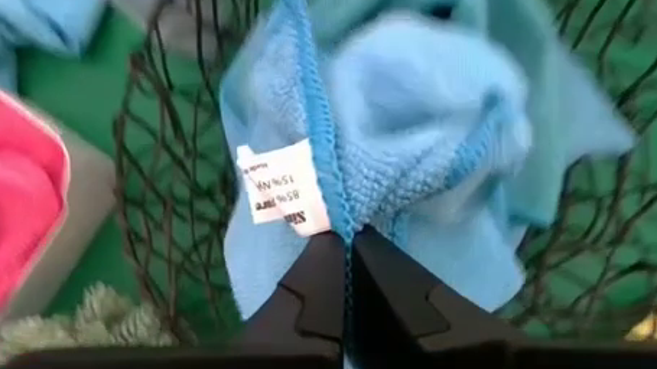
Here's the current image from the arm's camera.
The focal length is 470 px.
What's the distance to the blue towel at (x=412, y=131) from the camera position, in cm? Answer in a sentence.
The distance between the lens and the blue towel at (x=412, y=131) is 10.7 cm.
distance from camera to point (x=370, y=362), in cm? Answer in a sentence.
The range from the camera to point (x=370, y=362) is 8.2 cm.
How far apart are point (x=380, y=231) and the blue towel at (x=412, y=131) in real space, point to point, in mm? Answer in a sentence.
The segment joining point (x=380, y=231) and the blue towel at (x=412, y=131) has a length of 24 mm.
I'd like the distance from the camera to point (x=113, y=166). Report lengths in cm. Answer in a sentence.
The range from the camera to point (x=113, y=166) is 34.6 cm.
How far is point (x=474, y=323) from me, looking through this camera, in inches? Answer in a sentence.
The distance between the lens and point (x=474, y=323) is 2.5 in.
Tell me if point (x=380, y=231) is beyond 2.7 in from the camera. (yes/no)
Yes.
